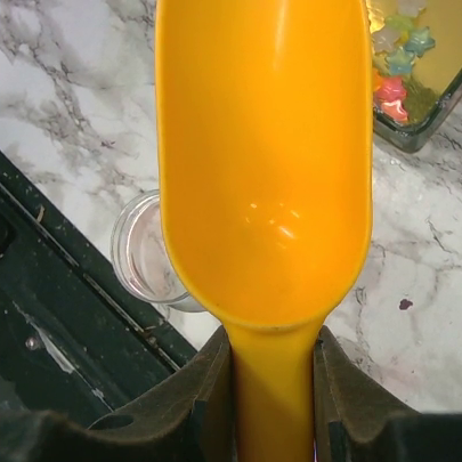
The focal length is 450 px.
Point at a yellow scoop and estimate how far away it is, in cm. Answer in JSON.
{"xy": [264, 80], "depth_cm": 13.2}
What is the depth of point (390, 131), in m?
0.302
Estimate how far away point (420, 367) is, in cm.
32.4
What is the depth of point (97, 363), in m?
0.391
